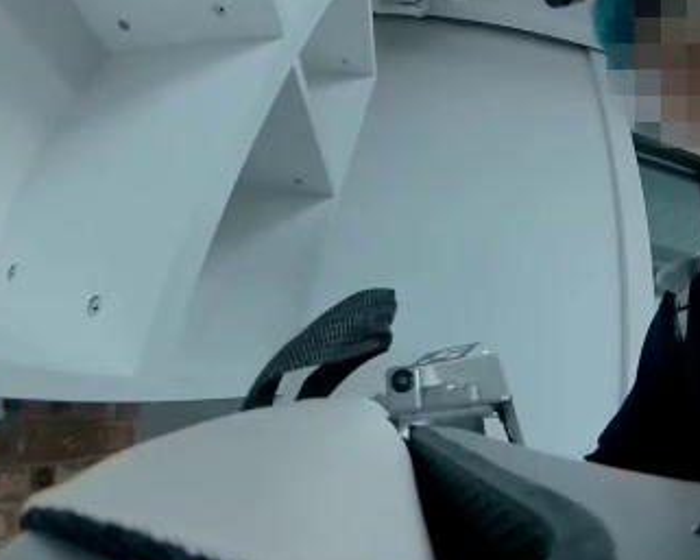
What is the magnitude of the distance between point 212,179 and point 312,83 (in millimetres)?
518

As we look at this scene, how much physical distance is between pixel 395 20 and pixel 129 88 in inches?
53.71

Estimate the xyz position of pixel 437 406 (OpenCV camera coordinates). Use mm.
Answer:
(57, 85, 207)

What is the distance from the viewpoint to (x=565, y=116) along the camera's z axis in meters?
0.93

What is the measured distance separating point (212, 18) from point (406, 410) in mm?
378

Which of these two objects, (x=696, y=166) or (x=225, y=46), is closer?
(x=225, y=46)

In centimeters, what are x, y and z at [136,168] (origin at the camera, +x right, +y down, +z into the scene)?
(-17.5, -8.8, 24.1)

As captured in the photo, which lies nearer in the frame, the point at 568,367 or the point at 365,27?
the point at 365,27

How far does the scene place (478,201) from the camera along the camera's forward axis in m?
0.87

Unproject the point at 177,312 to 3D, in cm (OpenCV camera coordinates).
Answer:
(-11.9, 2.3, 21.9)

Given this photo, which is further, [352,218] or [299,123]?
[352,218]

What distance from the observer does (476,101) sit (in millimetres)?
987

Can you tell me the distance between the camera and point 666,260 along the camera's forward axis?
930 millimetres

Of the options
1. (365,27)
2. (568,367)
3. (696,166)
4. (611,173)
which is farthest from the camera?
(696,166)

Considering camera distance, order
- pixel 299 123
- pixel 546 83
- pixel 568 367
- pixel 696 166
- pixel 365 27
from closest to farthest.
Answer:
pixel 299 123, pixel 365 27, pixel 568 367, pixel 546 83, pixel 696 166

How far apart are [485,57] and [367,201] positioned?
806 mm

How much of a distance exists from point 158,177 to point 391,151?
0.83 meters

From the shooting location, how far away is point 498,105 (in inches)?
38.31

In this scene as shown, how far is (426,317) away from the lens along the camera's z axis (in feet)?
2.61

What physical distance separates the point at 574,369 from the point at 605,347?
112 millimetres

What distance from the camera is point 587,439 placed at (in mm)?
645

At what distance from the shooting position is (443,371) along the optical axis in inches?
8.69

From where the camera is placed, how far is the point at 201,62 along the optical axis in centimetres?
27.0
